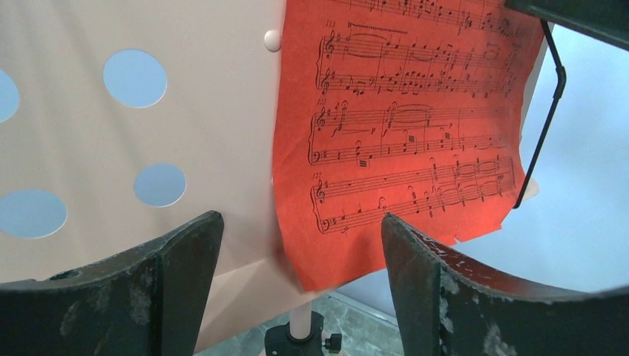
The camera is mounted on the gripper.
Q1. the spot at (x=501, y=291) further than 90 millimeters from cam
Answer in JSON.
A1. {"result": false}

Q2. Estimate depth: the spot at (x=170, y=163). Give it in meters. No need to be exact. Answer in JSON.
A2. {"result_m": 0.12}

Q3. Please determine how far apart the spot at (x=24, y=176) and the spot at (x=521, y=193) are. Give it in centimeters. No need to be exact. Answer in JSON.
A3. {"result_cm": 28}

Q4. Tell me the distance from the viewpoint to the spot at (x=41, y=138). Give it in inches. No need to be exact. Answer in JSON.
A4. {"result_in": 4}

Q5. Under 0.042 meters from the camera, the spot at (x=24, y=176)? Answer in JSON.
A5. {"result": false}

